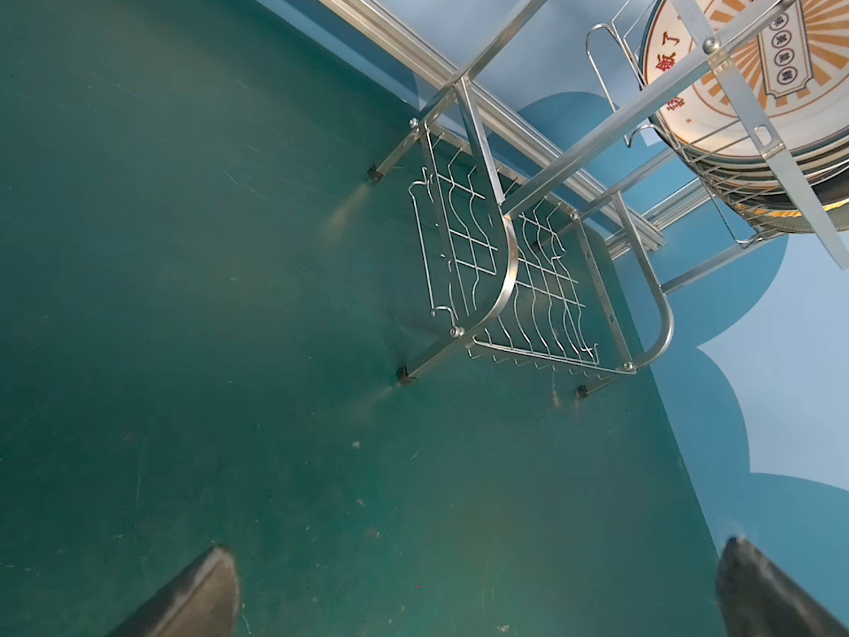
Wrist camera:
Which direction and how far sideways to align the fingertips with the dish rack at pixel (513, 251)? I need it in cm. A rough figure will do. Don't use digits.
Three centimetres to the right
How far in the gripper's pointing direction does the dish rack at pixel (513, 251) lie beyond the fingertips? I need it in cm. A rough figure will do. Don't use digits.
Twenty-seven centimetres
